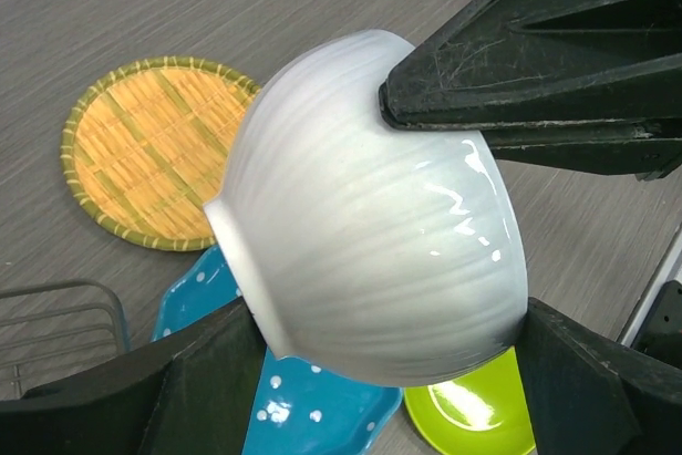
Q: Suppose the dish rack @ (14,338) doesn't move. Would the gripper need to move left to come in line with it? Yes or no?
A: Yes
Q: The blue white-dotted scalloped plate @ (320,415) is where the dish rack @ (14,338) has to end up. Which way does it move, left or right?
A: Right
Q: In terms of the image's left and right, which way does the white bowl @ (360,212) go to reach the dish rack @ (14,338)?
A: Left
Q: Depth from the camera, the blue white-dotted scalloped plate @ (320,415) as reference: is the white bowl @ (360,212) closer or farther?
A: Closer
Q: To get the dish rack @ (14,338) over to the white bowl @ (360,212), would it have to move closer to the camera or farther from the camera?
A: Closer
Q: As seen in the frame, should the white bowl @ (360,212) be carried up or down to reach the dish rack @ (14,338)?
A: Down
